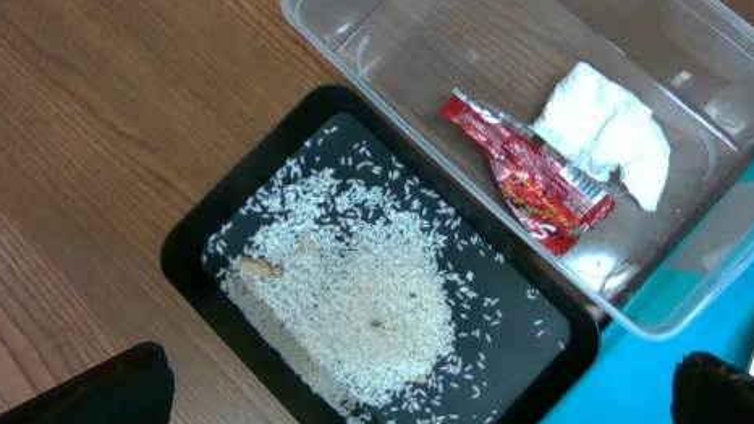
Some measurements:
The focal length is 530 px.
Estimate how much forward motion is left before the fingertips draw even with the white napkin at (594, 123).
Ignoring sideways offset, the white napkin at (594, 123) is ahead of the fingertips along the tool axis by 11.2 in.
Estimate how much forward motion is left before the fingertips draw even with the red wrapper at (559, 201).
Ignoring sideways offset, the red wrapper at (559, 201) is ahead of the fingertips along the tool axis by 9.9 in.
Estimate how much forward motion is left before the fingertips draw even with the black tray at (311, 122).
Ignoring sideways offset, the black tray at (311, 122) is ahead of the fingertips along the tool axis by 12.7 in.
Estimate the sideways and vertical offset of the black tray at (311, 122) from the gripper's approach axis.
The sideways and vertical offset from the gripper's axis to the black tray at (311, 122) is 3.6 in to the left and 2.5 in down.
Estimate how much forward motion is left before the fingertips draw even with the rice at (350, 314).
Ignoring sideways offset, the rice at (350, 314) is ahead of the fingertips along the tool axis by 9.6 in.
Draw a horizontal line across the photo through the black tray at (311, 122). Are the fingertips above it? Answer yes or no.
No.
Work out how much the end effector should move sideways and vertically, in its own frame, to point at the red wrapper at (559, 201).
To center the red wrapper at (559, 201) on the tool axis, the gripper moves 3.6 in to the right and 3.8 in down.
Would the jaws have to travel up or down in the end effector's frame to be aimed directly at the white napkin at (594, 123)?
For pointing at the white napkin at (594, 123), the required vertical shift in gripper coordinates is down.
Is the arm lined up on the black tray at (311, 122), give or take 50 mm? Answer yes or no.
no
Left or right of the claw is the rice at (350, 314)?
With respect to the fingers, the rice at (350, 314) is located on the left.
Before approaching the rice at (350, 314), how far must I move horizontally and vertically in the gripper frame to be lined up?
To line the gripper up with the rice at (350, 314) in its own frame, it should move 2.2 in to the left and 7.4 in down.
